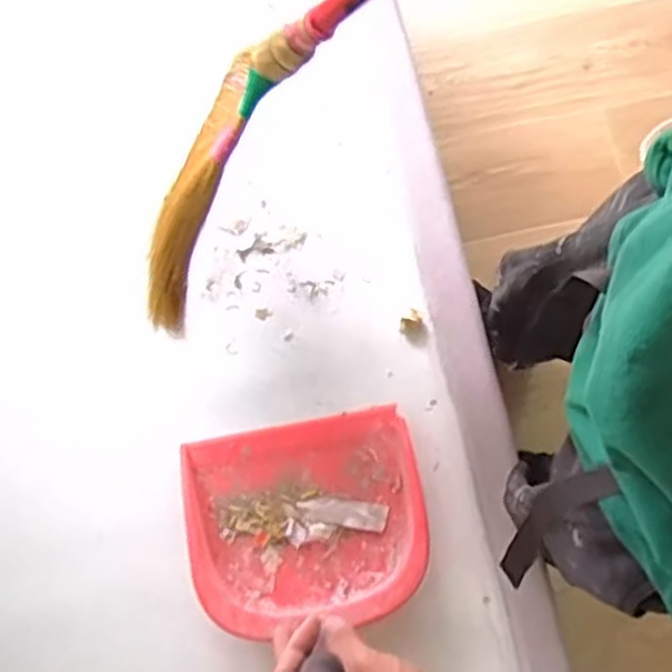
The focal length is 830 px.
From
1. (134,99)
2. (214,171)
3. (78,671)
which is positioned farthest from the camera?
(134,99)

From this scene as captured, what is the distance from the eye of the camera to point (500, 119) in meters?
1.475

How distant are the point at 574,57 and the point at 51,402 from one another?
108.1cm

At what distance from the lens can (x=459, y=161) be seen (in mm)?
1463

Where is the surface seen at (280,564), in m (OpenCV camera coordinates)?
(-0.064, 0.266, 0.979)

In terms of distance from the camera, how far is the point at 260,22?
1259 millimetres

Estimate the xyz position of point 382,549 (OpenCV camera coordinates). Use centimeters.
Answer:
(5.5, 25.1, 98.4)

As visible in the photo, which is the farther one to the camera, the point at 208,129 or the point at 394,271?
the point at 394,271

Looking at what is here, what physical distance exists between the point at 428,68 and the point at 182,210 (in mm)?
883

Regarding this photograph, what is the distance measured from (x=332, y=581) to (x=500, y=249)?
69.3cm

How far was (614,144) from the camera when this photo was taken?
4.755ft

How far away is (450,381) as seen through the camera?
103.4 cm

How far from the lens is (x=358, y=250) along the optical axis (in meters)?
1.076

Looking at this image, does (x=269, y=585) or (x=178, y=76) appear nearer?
(x=269, y=585)

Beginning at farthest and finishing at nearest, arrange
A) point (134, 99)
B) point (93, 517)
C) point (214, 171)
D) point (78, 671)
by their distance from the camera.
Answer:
point (134, 99) → point (93, 517) → point (78, 671) → point (214, 171)

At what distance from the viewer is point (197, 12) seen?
124.6 centimetres

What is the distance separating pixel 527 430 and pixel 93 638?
29.26 inches

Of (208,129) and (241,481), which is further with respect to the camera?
(241,481)

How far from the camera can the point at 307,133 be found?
1.102 meters

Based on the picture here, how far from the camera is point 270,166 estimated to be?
1.093m

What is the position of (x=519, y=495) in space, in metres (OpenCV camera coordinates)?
(0.175, 0.153, 0.794)

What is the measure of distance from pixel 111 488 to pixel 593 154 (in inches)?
38.41

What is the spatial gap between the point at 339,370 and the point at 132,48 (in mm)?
584
